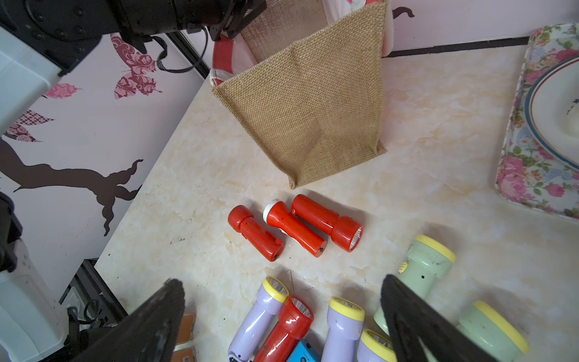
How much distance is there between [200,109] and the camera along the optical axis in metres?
0.701

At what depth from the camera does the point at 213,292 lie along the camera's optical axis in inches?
15.64

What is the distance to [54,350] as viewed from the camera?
1.085 feet

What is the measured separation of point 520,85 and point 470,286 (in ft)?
0.985

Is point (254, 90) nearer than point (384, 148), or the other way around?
point (254, 90)

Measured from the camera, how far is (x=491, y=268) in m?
0.254

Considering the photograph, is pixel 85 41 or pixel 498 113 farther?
pixel 498 113

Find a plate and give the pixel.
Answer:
[552,103]

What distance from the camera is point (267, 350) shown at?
0.938 ft

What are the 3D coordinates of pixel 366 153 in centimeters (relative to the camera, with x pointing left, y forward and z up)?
(-15.4, 36.9, 3.6)

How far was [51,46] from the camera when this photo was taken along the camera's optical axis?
18.8 cm

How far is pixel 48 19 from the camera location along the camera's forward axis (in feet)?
0.584

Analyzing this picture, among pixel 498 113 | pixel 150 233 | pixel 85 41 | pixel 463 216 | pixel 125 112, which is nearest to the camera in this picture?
pixel 85 41

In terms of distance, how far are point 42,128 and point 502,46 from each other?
3.366 ft

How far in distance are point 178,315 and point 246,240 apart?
0.334 meters

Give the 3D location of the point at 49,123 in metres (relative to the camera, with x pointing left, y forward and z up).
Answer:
(0.605, 0.525, 0.122)

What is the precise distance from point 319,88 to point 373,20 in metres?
0.078

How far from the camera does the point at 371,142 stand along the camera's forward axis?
0.351 meters

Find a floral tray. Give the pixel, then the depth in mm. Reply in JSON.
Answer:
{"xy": [520, 163], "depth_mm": 281}
